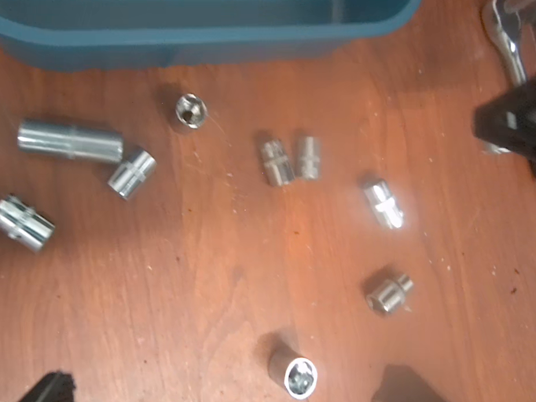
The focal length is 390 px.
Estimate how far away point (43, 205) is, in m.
0.200
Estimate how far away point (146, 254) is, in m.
0.214
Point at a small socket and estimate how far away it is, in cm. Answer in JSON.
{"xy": [276, 161], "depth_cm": 23.4}
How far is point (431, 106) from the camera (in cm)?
29.6
